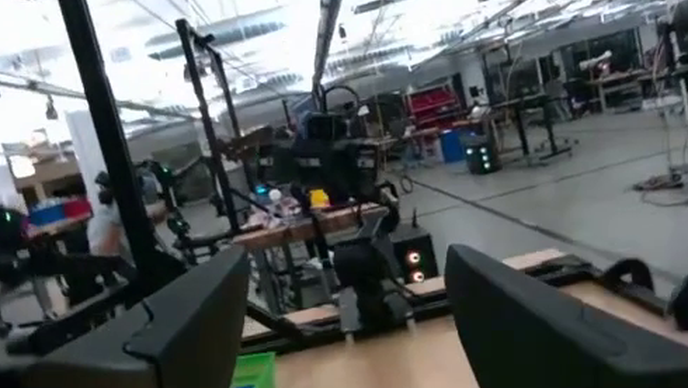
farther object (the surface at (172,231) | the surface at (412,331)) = surface at (172,231)
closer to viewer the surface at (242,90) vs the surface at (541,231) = surface at (541,231)
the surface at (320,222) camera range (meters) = 2.0
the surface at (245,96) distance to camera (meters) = 5.3
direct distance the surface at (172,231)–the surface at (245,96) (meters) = 3.5
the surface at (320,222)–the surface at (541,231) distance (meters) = 2.3
